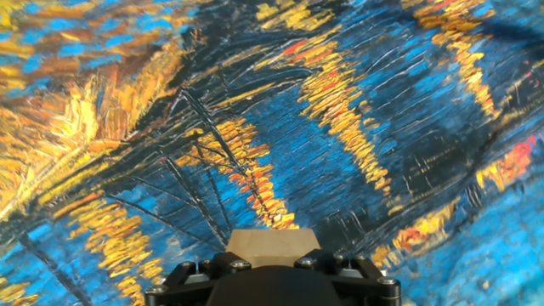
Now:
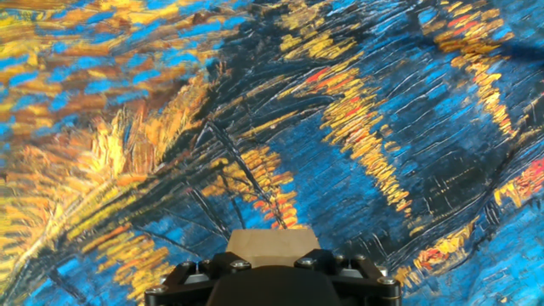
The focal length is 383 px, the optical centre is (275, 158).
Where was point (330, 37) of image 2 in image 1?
[307, 8]
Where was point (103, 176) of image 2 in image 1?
[75, 141]
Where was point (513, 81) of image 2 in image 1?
[496, 61]
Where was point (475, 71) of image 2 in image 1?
[457, 50]
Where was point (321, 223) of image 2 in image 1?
[298, 199]
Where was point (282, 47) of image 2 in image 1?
[259, 16]
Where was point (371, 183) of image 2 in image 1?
[349, 159]
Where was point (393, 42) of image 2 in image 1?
[372, 16]
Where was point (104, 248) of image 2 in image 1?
[75, 215]
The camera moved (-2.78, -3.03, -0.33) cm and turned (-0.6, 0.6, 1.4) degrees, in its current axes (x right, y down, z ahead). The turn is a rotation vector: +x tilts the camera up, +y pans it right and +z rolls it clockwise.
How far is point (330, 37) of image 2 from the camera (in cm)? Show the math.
Match in image 1: (307, 8)
Lens distortion: small
Without the rotation = (307, 8) rotated by (0.6, -0.6, -1.4) degrees = (299, 3)
Shift in y = 3 - 37 = -34 px
Pixels from centre = 3 - 158 = -155 px
Depth = (focal length × move down - pixels from centre × move ahead) / shift = (383 × (-3.03) - (-155) × (-0.33)) / (-34) = (-1160.49 - 51.15) / (-34) = -1211.64 / (-34) = 35.6 cm
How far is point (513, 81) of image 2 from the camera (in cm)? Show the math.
Match in image 1: (496, 61)
Lens distortion: small
Without the rotation = (496, 61) rotated by (0.6, -0.6, -1.4) degrees = (489, 52)
Shift in y = 52 - 81 = -29 px
Pixels from centre = 52 - 158 = -106 px
Depth = (focal length × move down - pixels from centre × move ahead) / shift = (383 × (-3.03) - (-106) × (-0.33)) / (-29) = (-1160.49 - 34.98) / (-29) = -1195.47 / (-29) = 41.2 cm
